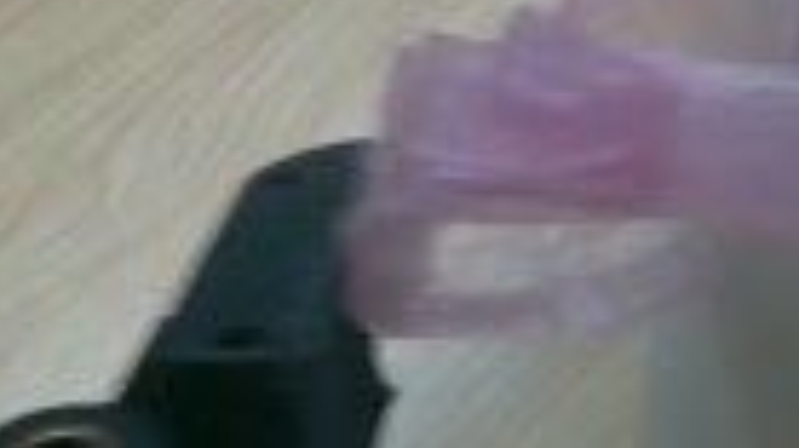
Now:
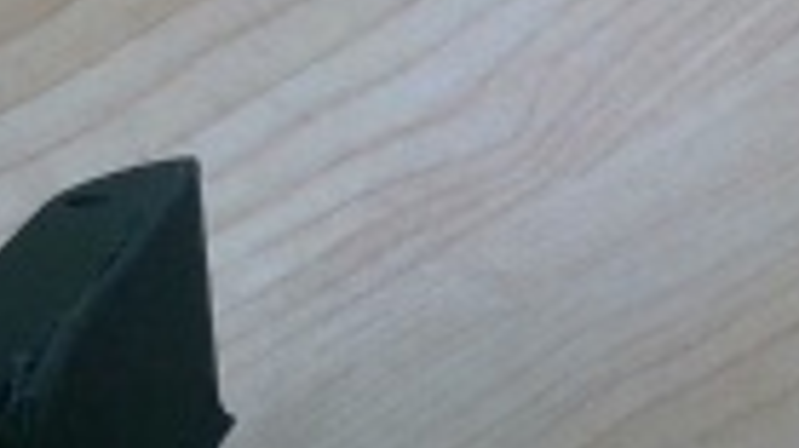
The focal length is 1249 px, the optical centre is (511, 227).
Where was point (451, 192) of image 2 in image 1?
out of view
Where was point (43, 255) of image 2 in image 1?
on the gripper
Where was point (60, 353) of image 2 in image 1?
on the gripper
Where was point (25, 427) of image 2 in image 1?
on the gripper
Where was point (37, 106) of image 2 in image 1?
out of view
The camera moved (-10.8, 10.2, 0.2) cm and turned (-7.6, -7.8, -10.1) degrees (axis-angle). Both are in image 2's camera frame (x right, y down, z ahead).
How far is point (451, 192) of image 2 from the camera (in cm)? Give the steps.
Same point in image 1: out of view, so can't triangulate
Depth: about 16.7 cm
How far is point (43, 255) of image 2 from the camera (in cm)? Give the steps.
Same point in image 1: it moves with the camera, so can't triangulate
Depth: about 8.8 cm
